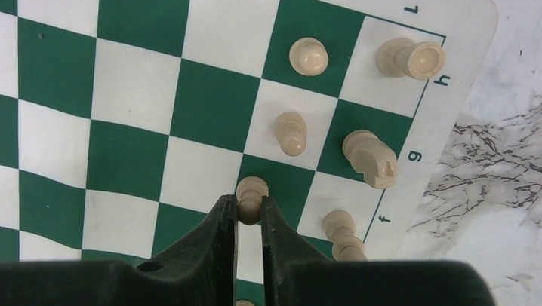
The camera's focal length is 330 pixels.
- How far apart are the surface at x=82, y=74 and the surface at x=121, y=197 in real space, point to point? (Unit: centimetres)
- 6.3 centimetres.
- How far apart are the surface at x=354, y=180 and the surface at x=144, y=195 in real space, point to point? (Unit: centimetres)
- 10.8 centimetres.
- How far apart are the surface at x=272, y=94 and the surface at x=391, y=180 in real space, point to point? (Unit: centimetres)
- 6.4 centimetres.
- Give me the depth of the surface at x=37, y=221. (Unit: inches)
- 6.7 inches.
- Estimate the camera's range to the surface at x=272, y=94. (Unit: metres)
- 0.152 metres.
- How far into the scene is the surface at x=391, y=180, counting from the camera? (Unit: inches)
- 5.0 inches.
